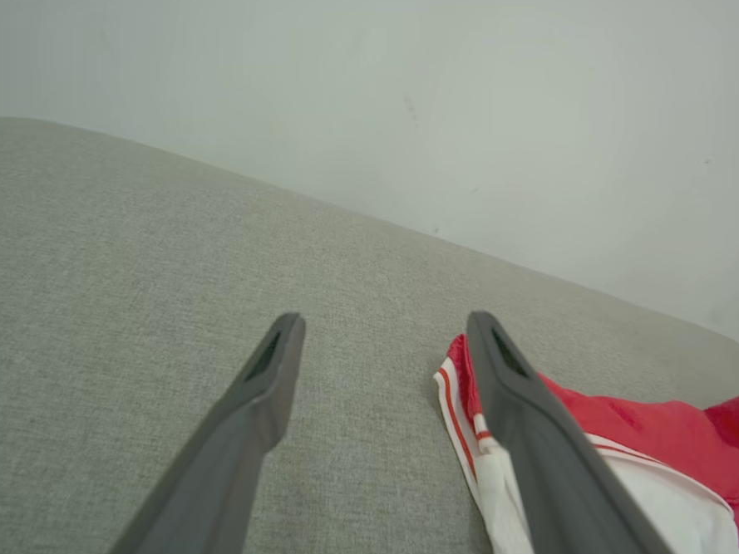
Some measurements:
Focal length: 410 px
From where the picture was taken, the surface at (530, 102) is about 64.3 cm away.
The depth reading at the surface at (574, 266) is 81.7 cm.
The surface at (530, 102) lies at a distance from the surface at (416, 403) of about 59.6 cm.
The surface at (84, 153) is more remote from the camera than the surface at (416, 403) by 11.5 cm.
